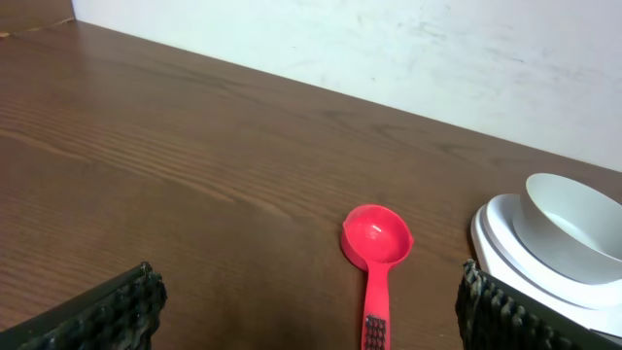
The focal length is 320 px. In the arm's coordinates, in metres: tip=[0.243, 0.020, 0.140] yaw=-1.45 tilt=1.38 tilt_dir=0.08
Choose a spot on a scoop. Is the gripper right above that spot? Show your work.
Scoop: pixel (377, 238)
Going straight down, the gripper lands: below the picture
Error right in the picture ≈ 0.094 m
Error up in the picture ≈ 0.154 m
Picture right, in the arm's axes = (cos(yaw), sin(yaw)) = (cos(-1.45), sin(-1.45)) = (0.121, -0.993)
Picture up, in the arm's axes = (-sin(yaw), cos(yaw)) = (0.993, 0.121)
Move = error right × picture right + error up × picture up = 0.094 × (0.121, -0.993) + 0.154 × (0.993, 0.121) = (0.164, -0.075) m
Target = tip + move = (0.243, 0.020) + (0.164, -0.075) = (0.407, -0.055) m
Distance to move = √(0.164² + (-0.075)²) = 0.180 m
Lined up (within 0.02 m)? 0.180 ≥ 0.02, so no
